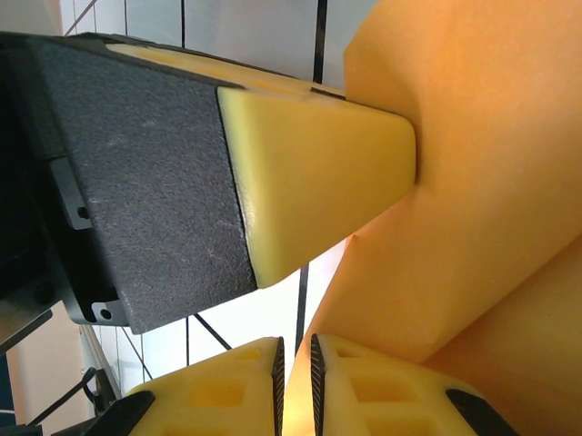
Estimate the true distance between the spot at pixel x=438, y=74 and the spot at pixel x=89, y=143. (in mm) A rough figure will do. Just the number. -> 64
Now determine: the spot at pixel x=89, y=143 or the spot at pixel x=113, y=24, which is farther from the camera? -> spot at pixel x=113, y=24
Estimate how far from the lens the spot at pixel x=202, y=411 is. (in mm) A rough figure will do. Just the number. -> 59
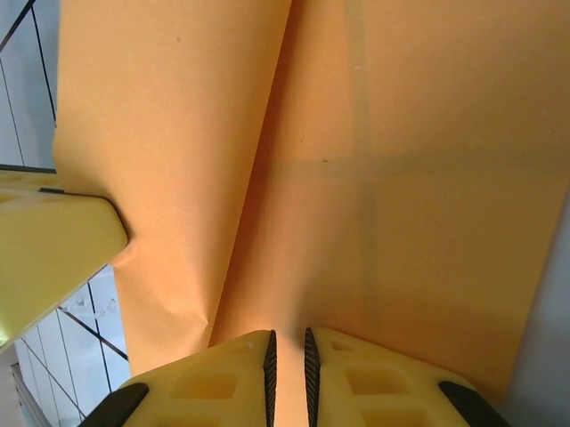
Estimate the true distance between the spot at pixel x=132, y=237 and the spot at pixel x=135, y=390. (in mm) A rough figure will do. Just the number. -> 48
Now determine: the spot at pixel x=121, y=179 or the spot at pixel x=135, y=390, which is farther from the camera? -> spot at pixel x=121, y=179
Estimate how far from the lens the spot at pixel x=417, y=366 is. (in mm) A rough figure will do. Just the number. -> 69
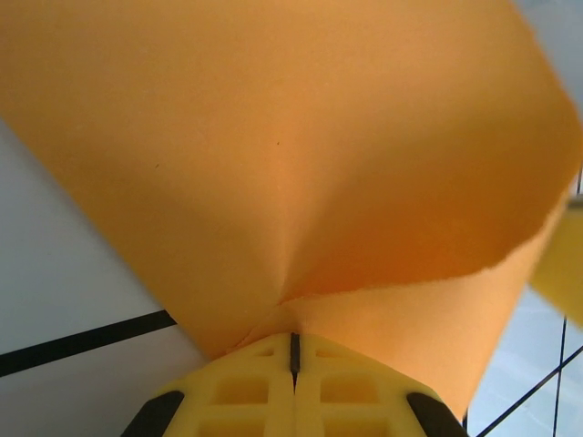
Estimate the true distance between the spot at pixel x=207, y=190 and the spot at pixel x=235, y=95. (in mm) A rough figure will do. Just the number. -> 21
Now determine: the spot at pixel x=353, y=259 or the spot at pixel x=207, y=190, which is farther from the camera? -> spot at pixel x=353, y=259
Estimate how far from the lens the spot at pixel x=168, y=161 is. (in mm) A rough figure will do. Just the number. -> 70
